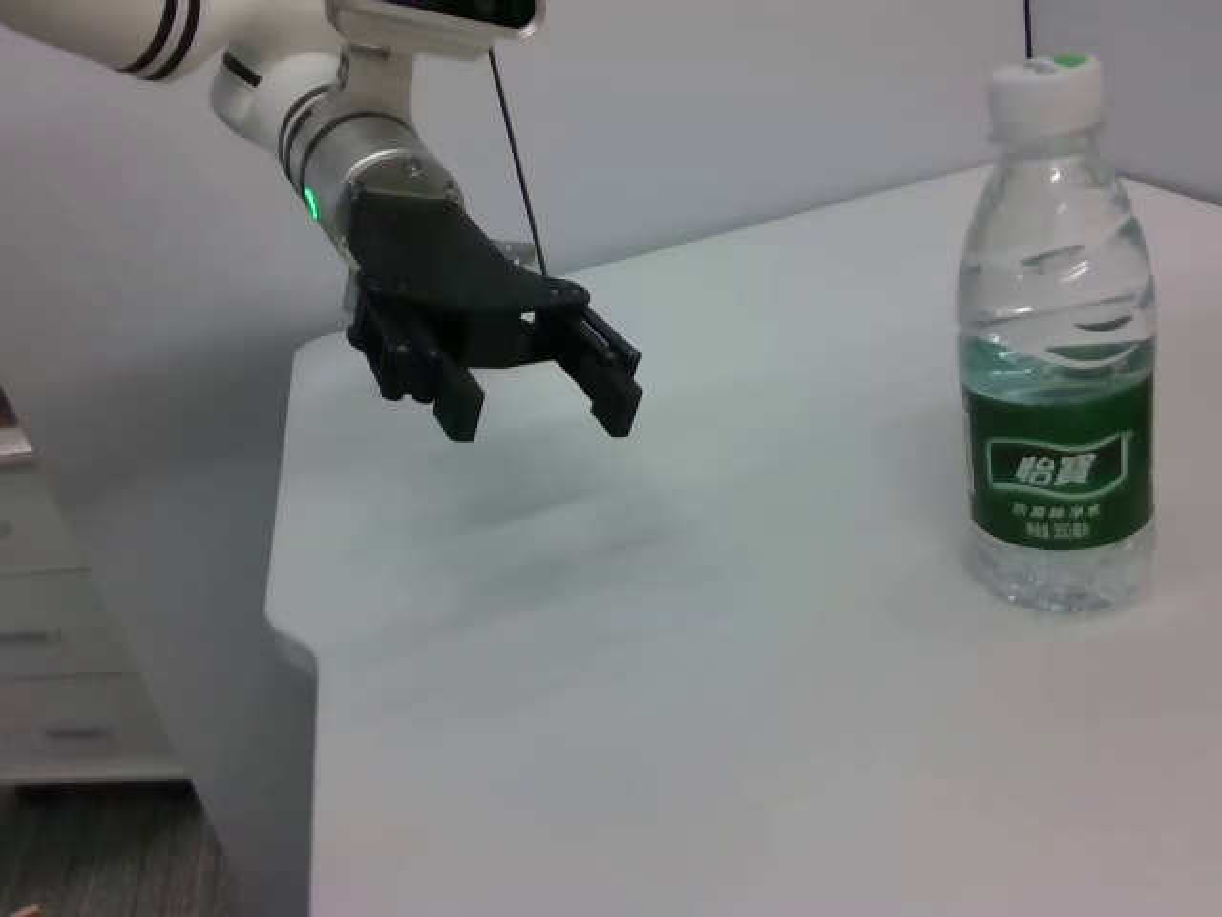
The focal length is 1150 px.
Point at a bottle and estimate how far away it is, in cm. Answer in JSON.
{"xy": [1054, 276], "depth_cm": 35.0}
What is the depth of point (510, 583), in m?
0.492
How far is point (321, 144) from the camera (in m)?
0.466
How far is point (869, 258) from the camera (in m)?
0.784
